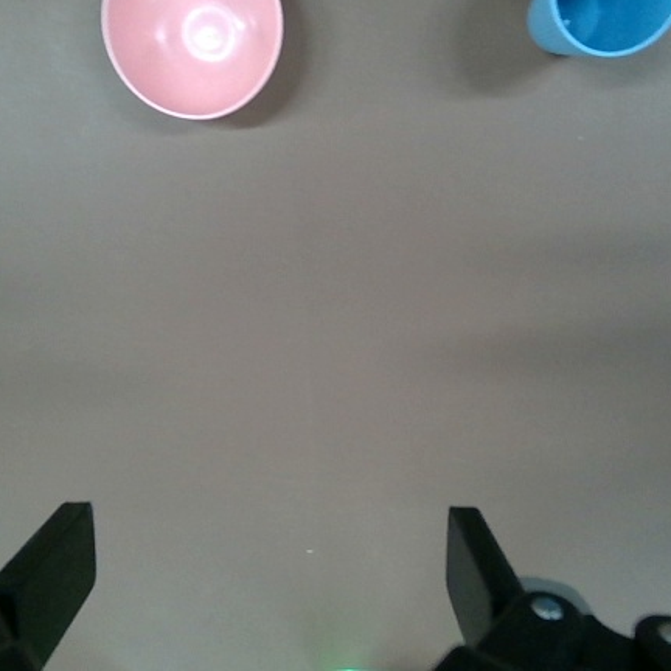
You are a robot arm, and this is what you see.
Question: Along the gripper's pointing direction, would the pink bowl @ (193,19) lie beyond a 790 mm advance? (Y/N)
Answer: N

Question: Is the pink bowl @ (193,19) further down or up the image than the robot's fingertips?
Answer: up

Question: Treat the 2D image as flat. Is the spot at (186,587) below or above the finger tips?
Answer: below

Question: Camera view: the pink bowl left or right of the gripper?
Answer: left

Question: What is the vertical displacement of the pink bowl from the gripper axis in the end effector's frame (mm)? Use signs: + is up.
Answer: 248

